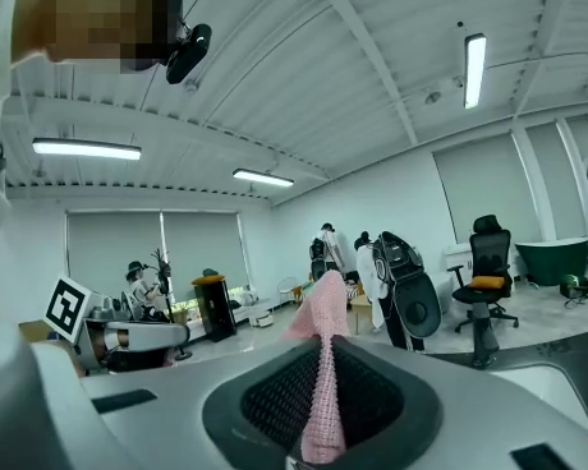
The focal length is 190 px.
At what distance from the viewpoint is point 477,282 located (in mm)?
1398

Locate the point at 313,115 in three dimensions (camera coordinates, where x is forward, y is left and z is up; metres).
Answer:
(2.237, -0.211, 1.528)

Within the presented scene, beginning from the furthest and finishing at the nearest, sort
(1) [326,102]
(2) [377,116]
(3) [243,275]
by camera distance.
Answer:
(3) [243,275]
(2) [377,116]
(1) [326,102]

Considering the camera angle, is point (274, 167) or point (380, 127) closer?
point (380, 127)

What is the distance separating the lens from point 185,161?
2.704 metres

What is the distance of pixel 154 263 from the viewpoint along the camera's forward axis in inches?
123.05

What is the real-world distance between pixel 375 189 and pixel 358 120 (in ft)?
4.865

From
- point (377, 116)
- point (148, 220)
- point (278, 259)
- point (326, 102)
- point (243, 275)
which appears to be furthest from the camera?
point (278, 259)

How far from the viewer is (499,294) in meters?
1.108

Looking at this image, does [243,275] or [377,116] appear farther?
[243,275]

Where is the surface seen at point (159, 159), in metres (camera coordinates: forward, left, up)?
(2.455, 1.944, 1.071)

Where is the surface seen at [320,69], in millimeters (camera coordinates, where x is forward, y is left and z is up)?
(1539, -193, 1613)

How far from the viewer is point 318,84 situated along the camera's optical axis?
1738 mm

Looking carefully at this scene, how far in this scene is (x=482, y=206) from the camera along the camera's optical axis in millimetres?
2270

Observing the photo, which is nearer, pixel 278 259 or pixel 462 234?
pixel 462 234

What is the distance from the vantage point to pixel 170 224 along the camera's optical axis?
3.445 meters

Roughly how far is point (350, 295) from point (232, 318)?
85.29 inches

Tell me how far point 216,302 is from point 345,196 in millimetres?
3237

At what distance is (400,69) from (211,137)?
228.9cm

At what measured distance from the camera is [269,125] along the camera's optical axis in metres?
2.334

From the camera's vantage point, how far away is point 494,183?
2125 mm

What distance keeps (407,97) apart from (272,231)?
12.955 ft

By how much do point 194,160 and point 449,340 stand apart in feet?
13.037
